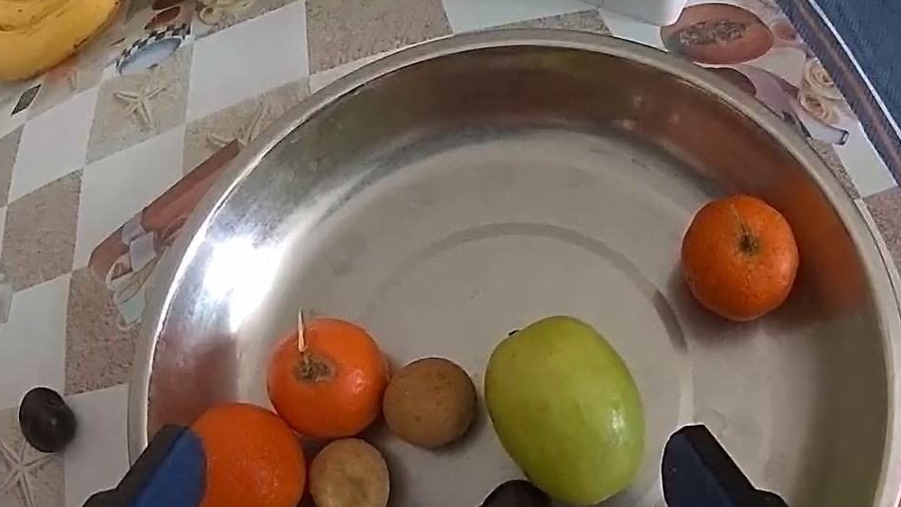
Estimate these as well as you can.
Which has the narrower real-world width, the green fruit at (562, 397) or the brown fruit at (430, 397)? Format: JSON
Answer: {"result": "brown fruit"}
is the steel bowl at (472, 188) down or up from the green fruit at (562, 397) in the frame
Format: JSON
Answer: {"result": "up"}
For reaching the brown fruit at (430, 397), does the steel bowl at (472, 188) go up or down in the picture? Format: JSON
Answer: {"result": "down"}
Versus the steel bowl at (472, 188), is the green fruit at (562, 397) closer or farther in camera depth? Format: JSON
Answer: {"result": "closer"}
